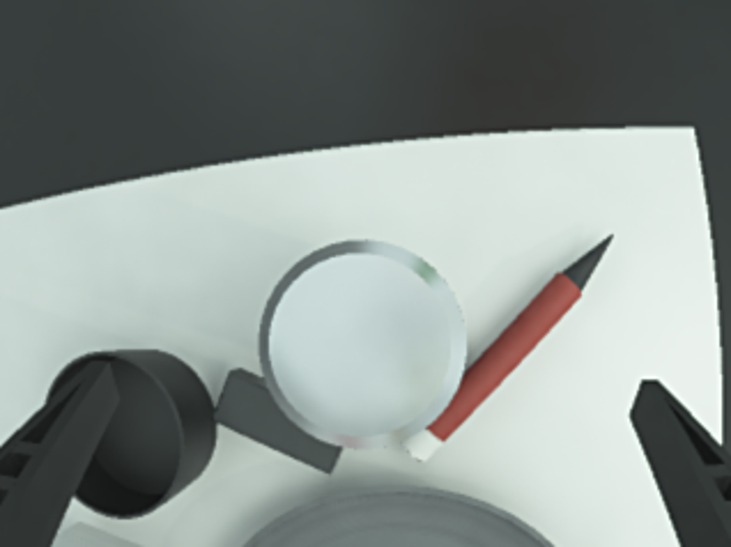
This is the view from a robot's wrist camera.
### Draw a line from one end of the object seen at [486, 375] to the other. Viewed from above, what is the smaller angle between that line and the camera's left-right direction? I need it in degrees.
46 degrees

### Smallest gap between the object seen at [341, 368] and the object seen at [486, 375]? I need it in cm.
1.0 centimetres

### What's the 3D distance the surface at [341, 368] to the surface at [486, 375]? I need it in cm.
12.8 centimetres

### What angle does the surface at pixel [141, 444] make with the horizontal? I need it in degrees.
0 degrees

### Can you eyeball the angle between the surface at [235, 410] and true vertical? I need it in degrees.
90 degrees

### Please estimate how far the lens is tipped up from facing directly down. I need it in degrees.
8 degrees

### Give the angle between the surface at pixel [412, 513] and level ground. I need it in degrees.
22 degrees

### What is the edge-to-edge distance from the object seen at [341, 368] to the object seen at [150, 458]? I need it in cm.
7.1 centimetres

